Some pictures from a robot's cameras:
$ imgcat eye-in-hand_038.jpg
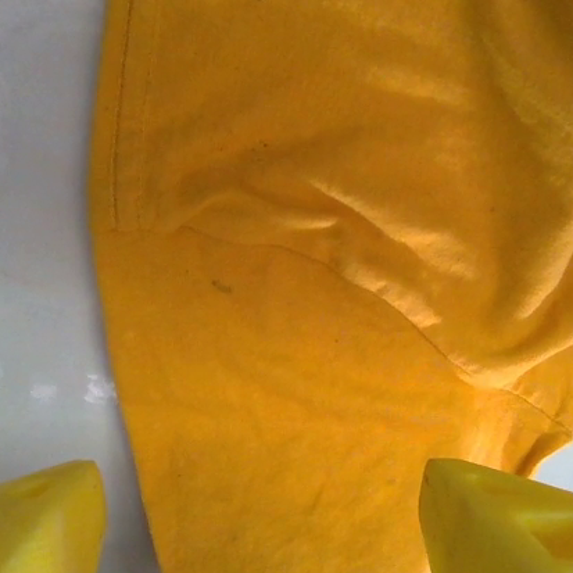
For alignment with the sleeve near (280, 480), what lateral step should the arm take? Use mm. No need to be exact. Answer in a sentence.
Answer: It comes to 7 millimetres to the right.
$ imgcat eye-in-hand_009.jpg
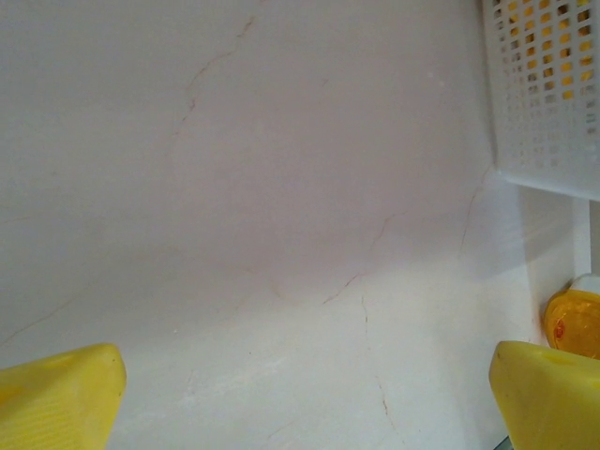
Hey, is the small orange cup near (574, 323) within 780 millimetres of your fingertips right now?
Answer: Yes
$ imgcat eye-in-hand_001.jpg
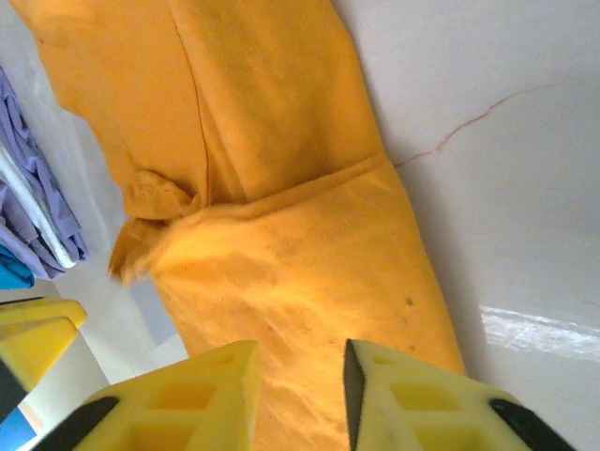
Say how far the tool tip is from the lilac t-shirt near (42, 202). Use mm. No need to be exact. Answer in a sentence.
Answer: The gap is 388 millimetres.
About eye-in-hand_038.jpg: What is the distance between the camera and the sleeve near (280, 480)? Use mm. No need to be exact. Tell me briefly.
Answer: Depth: 188 millimetres.
